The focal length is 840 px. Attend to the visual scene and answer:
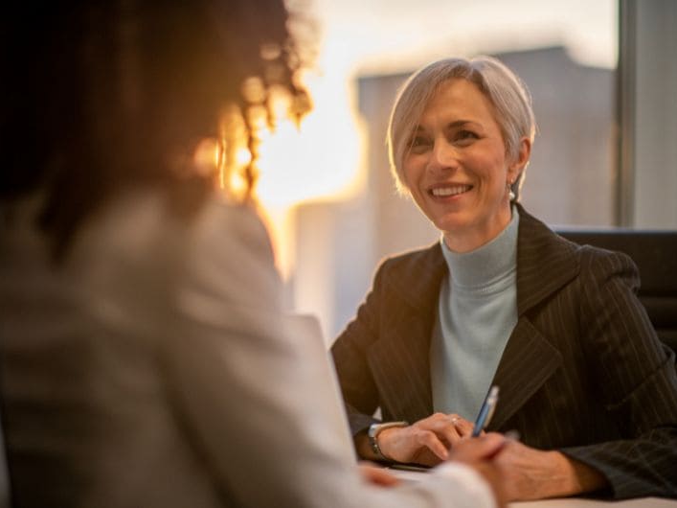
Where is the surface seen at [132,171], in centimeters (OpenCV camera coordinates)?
(-18, -7, 72)

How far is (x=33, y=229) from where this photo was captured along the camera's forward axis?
73 cm

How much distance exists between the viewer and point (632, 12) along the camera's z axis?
2.97 m

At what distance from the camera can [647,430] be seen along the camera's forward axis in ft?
4.30

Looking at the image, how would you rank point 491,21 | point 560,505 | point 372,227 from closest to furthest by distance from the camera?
point 560,505 < point 491,21 < point 372,227

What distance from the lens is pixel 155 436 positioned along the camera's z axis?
2.32 ft

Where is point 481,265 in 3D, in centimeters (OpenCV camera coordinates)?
(27, 2, 159)

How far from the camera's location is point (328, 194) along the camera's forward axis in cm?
374

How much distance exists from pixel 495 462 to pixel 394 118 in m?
0.91

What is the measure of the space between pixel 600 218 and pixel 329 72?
1.15 meters

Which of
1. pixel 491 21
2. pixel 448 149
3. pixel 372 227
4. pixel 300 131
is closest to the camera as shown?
pixel 300 131

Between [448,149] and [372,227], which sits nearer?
[448,149]

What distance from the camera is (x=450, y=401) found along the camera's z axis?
155 cm

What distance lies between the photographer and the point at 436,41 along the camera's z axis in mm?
2911

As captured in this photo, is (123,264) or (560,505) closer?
(123,264)

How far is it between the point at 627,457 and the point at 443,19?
2.17 meters

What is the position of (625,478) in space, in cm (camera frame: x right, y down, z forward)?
(41, 32, 120)

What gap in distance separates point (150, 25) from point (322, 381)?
35 centimetres

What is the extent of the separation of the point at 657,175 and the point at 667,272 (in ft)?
4.00

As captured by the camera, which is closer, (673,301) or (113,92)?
(113,92)

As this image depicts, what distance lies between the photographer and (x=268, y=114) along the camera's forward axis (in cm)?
80

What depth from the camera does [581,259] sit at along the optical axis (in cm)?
151

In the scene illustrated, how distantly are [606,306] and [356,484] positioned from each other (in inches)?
32.6
